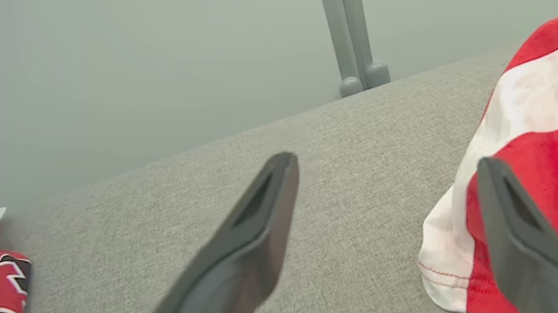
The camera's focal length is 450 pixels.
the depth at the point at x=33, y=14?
The estimated depth of the point at x=33, y=14 from the camera is 0.591 meters.

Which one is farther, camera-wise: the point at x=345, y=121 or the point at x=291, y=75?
In terms of distance to the camera, between the point at x=345, y=121 and the point at x=291, y=75 the larger belongs to the point at x=291, y=75.

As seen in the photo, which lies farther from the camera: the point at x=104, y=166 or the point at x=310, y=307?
Of the point at x=104, y=166 and the point at x=310, y=307, the one farther from the camera is the point at x=104, y=166.

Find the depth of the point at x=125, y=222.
Measured from the camera, the point at x=125, y=222 is 0.336 meters away.

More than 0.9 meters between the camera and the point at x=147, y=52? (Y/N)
N

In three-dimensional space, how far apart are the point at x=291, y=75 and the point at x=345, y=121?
A string stretched from the point at x=291, y=75 to the point at x=345, y=121 would measure 0.339 meters.

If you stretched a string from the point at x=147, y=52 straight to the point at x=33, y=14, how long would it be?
The point at x=147, y=52 and the point at x=33, y=14 are 0.131 meters apart.

